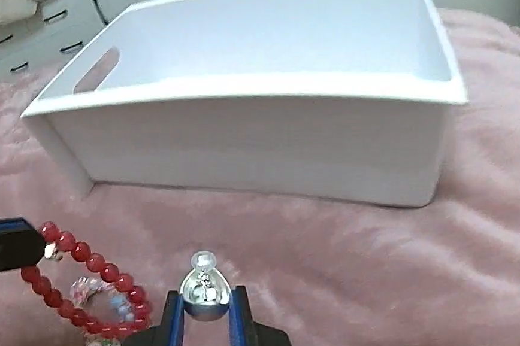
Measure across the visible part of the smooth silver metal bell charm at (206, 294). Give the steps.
Physical span ≈ 2.6 cm
Edges: (193, 255), (215, 320)
Apparent span = √((215 − 193)² + (320 − 255)²) = 69 px
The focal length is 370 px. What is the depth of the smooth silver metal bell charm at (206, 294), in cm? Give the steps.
Depth = focal length × physical span / apparent span = 370 × 2.6 / 69 = 13.9 cm
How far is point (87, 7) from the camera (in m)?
1.298
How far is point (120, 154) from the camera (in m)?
0.270
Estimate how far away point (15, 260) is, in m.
0.141
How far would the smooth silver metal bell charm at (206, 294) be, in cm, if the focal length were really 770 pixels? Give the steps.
Depth = focal length × physical span / apparent span = 770 × 2.6 / 69 = 29.0 cm
